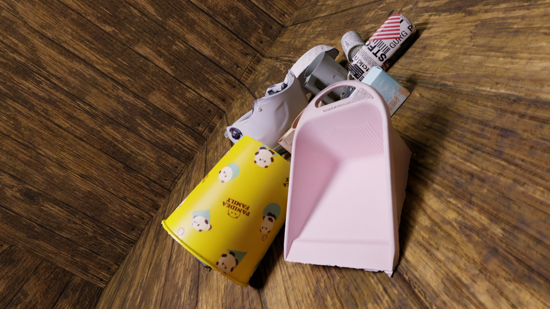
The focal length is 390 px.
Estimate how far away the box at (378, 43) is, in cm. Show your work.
Edge pixels: (409, 20), (354, 78)
True span ≈ 17.7 cm
Span in pixels = sqrt((409 - 354)^2 + (78 - 20)^2) = 80 px
Distance = focal length * true span / span in pixels = 390 * 17.7 / 80 = 86.3 cm
